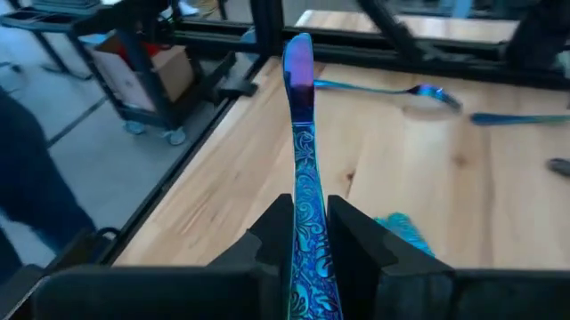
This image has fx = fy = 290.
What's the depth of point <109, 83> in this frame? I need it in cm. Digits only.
171.5
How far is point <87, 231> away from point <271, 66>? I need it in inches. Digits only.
13.3
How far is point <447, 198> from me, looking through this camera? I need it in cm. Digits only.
27.7
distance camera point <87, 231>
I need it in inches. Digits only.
9.8
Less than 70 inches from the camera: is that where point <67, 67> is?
no
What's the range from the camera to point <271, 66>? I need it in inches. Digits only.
18.3
